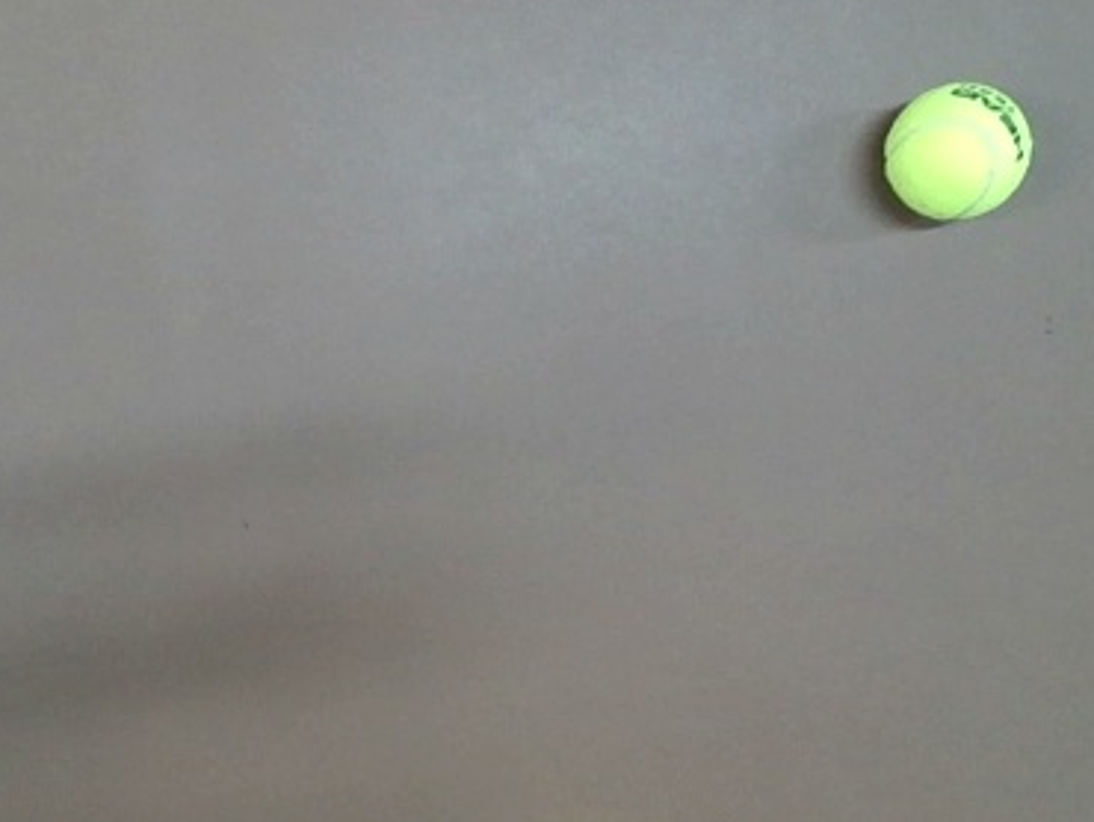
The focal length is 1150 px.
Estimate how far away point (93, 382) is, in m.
0.618
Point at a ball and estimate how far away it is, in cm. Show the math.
Location: (956, 149)
Edge pixels: (957, 84), (957, 217)
Size in the image = 217 - 84 = 133 px
Actual size: about 6.4 cm
Depth = focal length * actual size / size in the image = 1150 * 6.4 / 133 = 55.3 cm
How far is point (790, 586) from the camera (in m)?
0.636
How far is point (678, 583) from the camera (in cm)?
63.5
